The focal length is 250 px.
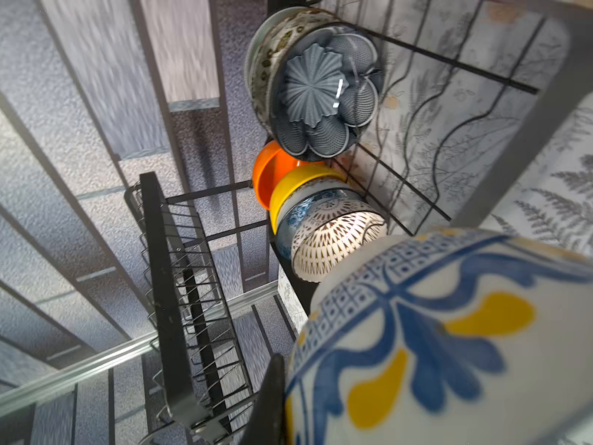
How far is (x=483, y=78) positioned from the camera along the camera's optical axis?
17.5 centimetres

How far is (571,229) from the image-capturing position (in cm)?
15.8

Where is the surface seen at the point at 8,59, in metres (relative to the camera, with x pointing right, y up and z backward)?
(-0.337, 0.177, -0.286)

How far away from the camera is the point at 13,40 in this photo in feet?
0.916

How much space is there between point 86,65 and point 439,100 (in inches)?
16.43

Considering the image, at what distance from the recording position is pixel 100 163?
0.402m

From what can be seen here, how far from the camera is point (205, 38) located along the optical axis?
0.359 metres

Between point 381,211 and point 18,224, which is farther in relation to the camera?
point 18,224

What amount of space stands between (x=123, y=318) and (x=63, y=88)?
55.8cm

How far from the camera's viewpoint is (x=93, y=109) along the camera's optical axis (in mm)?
352

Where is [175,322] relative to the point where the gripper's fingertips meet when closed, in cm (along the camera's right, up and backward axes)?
(-9.5, -2.2, -9.9)

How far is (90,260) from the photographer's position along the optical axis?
50.8 centimetres

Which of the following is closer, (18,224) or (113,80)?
(113,80)

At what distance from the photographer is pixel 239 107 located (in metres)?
0.448

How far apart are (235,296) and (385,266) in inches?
34.24

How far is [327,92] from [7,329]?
2.550ft

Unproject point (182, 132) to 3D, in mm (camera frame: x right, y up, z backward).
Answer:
(-199, 146, -431)

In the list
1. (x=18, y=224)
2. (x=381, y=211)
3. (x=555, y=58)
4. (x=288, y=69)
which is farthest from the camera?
(x=18, y=224)

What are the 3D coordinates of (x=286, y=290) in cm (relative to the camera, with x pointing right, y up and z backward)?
(-3.1, -19.9, -77.4)

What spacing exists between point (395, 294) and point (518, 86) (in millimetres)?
179

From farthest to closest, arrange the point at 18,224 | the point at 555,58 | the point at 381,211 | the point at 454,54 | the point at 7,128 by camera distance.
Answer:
the point at 18,224 → the point at 7,128 → the point at 381,211 → the point at 454,54 → the point at 555,58

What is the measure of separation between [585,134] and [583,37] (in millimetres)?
47

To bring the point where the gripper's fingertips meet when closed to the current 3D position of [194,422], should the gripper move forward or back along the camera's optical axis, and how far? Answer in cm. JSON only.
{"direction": "forward", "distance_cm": 9.3}

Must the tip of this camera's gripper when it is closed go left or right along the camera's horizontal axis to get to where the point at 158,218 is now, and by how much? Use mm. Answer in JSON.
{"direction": "left", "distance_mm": 145}

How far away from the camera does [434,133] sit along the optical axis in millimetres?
215

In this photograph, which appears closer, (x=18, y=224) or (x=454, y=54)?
(x=454, y=54)

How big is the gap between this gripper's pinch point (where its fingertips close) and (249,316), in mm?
810
